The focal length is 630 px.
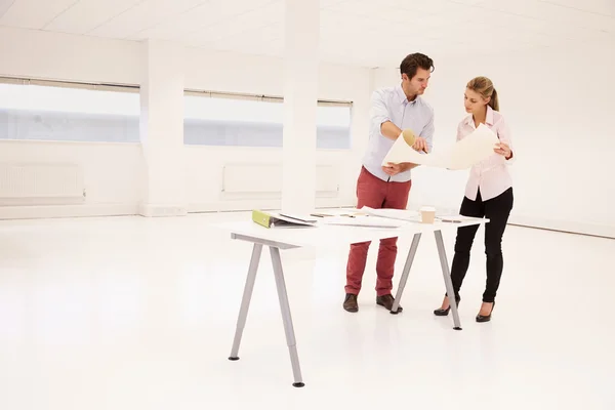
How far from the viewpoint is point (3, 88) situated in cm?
811

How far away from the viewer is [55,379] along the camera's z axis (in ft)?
8.30

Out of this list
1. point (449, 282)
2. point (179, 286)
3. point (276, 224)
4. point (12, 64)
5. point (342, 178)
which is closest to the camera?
point (276, 224)

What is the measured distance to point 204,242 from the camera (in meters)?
6.31

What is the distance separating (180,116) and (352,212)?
6.11 meters

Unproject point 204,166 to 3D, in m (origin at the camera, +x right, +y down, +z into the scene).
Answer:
(-1.52, -0.57, 9.32)

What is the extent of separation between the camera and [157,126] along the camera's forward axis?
862 cm

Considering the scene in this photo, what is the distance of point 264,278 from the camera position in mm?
4590

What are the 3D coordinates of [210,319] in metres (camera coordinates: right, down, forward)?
(-0.54, 0.63, 3.49)

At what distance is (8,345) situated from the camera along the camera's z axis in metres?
2.94

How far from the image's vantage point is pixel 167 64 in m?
8.59

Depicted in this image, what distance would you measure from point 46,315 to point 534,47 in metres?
6.98

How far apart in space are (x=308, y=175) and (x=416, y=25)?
9.10 ft

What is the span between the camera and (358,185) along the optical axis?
3.84 meters

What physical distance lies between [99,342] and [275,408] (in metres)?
1.14

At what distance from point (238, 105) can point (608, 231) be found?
218 inches

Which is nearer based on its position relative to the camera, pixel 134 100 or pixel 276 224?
pixel 276 224

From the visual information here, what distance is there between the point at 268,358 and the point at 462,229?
1.45 metres

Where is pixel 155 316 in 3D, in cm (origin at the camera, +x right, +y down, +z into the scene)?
(-85, 62, 354)

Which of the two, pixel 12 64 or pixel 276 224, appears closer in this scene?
pixel 276 224

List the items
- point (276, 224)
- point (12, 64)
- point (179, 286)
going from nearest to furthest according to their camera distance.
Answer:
point (276, 224)
point (179, 286)
point (12, 64)

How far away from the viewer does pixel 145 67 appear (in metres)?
8.59
